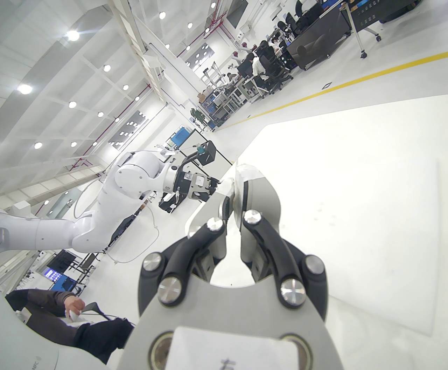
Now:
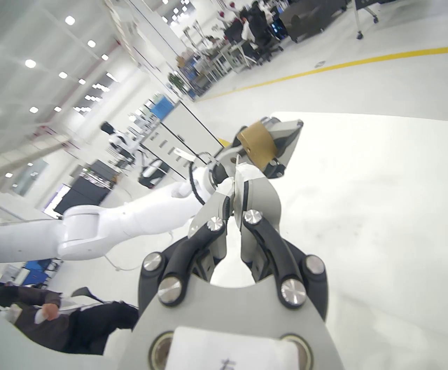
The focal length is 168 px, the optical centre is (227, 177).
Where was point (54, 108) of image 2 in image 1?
[92, 143]
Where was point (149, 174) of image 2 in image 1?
[168, 198]
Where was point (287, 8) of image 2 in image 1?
[293, 41]
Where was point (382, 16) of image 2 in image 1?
[385, 34]
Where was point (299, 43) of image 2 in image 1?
[307, 70]
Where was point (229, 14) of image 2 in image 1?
[242, 53]
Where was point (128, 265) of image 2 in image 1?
hidden
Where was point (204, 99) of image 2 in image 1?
[222, 128]
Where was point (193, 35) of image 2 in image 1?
[212, 74]
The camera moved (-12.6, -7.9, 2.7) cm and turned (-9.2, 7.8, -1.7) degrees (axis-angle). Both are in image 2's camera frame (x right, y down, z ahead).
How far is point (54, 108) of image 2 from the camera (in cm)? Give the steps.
Match in image 1: (92, 143)
Lens distortion: too large to triangulate
Depth ≈ 458.1 cm
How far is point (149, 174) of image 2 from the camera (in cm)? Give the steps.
Match in image 1: (168, 198)
Lens distortion: small
Corrected for the turn = (168, 198) rotated by (9.2, -7.8, 1.7) degrees = (141, 169)
Shift in x = 141 - 149 = -8 px, too small to triangulate
Depth ≈ 373.4 cm
